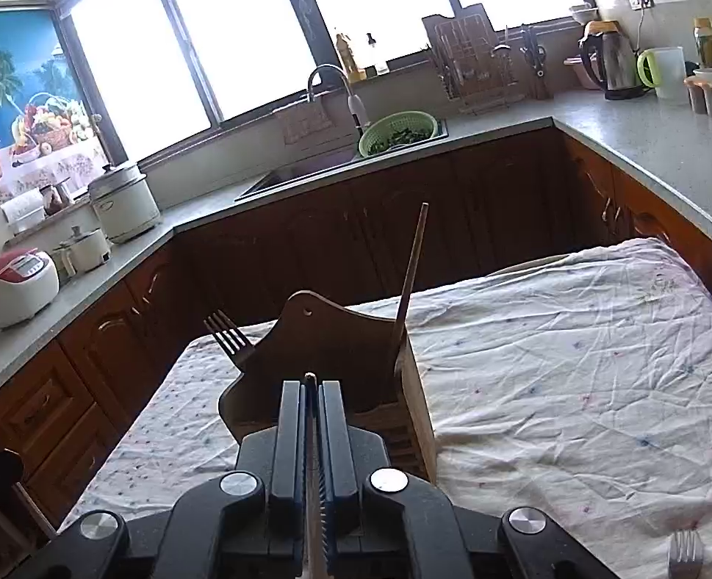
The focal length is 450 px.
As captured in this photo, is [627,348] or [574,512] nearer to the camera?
[574,512]

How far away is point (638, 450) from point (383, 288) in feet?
4.33

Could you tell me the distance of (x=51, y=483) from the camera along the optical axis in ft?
2.99

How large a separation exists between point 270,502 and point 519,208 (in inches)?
56.97

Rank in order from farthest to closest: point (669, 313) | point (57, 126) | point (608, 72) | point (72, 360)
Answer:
1. point (57, 126)
2. point (608, 72)
3. point (72, 360)
4. point (669, 313)

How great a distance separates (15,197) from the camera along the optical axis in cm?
147.3

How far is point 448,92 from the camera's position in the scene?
161.6cm

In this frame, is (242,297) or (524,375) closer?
(524,375)

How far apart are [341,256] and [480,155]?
0.59 metres

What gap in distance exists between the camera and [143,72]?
2.08m

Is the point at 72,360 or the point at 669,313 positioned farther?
the point at 72,360

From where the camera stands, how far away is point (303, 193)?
1.50m

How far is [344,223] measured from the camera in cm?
152.4

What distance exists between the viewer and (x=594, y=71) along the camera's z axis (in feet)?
3.96

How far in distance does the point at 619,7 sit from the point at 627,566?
6.405 feet

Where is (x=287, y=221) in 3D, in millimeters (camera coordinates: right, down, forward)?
(-236, -236, 1553)

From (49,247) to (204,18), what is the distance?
1.37m

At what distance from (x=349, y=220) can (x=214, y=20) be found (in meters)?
1.37

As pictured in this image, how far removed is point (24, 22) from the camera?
1622 millimetres

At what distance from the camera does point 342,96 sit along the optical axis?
5.979ft

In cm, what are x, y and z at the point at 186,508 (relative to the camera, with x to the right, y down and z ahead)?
(-2.9, 3.9, 6.9)

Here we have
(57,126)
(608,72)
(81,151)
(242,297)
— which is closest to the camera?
(608,72)

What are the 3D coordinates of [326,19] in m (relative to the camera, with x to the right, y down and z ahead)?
(-0.108, -1.261, 1.850)
